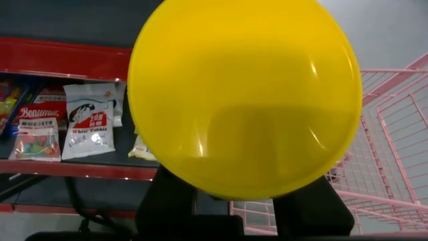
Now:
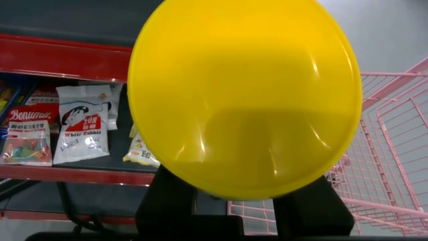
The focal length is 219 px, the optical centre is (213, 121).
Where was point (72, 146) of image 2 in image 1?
[79, 142]
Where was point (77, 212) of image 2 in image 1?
[85, 206]
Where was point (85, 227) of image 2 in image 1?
[93, 220]
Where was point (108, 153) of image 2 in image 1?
[113, 149]
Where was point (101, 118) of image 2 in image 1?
[106, 115]
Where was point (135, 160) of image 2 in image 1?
[140, 155]
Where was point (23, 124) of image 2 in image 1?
[33, 122]
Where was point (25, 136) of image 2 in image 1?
[34, 133]
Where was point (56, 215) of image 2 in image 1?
[64, 209]
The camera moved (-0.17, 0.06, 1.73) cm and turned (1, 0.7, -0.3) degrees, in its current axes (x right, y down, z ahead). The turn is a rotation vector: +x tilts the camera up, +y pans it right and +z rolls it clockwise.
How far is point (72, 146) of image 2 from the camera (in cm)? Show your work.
In image 1: (79, 142)
Lens distortion: small
Corrected for the turn = (79, 142) rotated by (-1, -0.7, 0.3) degrees = (75, 145)
Disparity in x = 75 - 72 = 3 px, too small to triangulate
Estimated depth ~ 57.6 cm
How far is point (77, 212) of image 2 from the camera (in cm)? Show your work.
In image 1: (85, 206)
Lens distortion: small
Corrected for the turn = (85, 206) rotated by (-1, -0.7, 0.3) degrees = (80, 210)
Disparity in x = 80 - 77 = 3 px, too small to triangulate
Estimated depth ~ 88.6 cm
